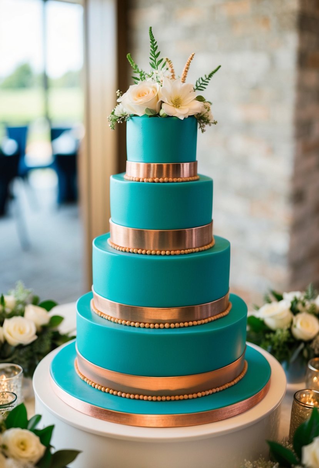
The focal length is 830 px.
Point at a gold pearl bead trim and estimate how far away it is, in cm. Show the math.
Position in the image: (160, 397)
Edge pixels: (80, 377), (234, 385)
Size in pixels = sqrt((234 - 80)^2 + (385 - 377)^2) = 154 px
Actual size ≈ 27.4 cm
Distance from the camera = focal length * actual size / size in pixels = 830 * 27.4 / 154 = 147.7 cm
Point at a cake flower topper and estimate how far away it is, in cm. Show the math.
Position in the image: (163, 92)
Edge pixels: (117, 91), (211, 103)
Size in pixels = sqrt((211 - 117)^2 + (103 - 91)^2) = 95 px
Actual size ≈ 16.4 cm
Distance from the camera = focal length * actual size / size in pixels = 830 * 16.4 / 95 = 143.3 cm
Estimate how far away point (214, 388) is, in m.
1.484
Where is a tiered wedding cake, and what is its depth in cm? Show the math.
Position in the image: (160, 278)
Edge pixels: (152, 34), (160, 424)
Size in pixels = sqrt((160 - 152)^2 + (424 - 34)^2) = 390 px
Actual size ≈ 69.2 cm
Distance from the camera = focal length * actual size / size in pixels = 830 * 69.2 / 390 = 147.3 cm
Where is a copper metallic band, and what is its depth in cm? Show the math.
Position in the image: (160, 418)
Edge pixels: (55, 393), (258, 403)
Size in pixels = sqrt((258 - 55)^2 + (403 - 393)^2) = 203 px
Actual size ≈ 34.5 cm
Distance from the camera = focal length * actual size / size in pixels = 830 * 34.5 / 203 = 141.1 cm
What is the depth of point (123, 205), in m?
1.487
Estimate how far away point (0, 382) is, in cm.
158.2
